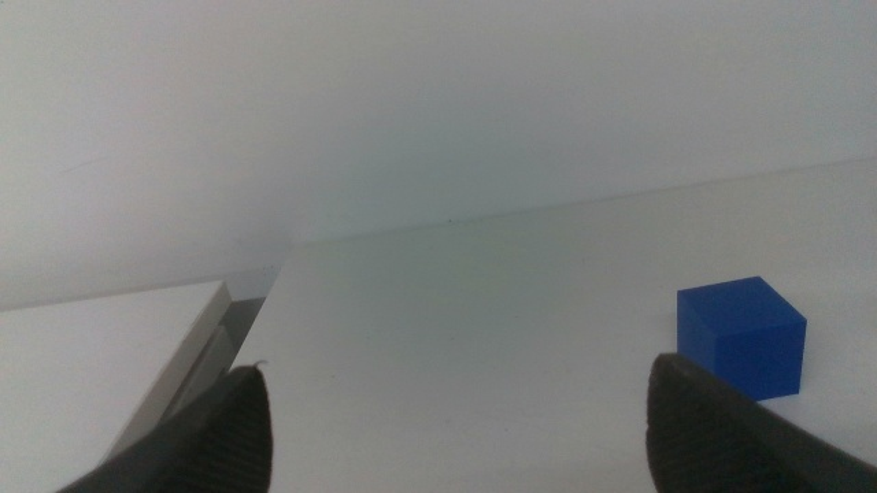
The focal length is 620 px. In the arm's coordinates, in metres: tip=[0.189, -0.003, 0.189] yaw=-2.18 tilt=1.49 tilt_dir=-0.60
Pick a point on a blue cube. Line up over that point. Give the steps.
Blue cube: at (742, 336)
Where the gripper would land: below the image
Offset right in the image: about 0.139 m
Offset up in the image: about 0.182 m
Image right, in the arm's axes = (cos(yaw), sin(yaw)) = (cos(-2.18), sin(-2.18)) = (-0.572, -0.820)
Image up, in the arm's axes = (-sin(yaw), cos(yaw)) = (0.820, -0.572)
Move = offset right * image right + offset up * image up = 0.139 * (-0.572, -0.820) + 0.182 * (0.820, -0.572) = (0.070, -0.218) m
Goal = tip + move = (0.189, -0.003) + (0.070, -0.218) = (0.259, -0.221) m
Distance to move = sqrt(0.070^2 + (-0.218)^2) = 0.229 m
Lined up before the move (within 0.02 m)? 0.229 >= 0.02, so no
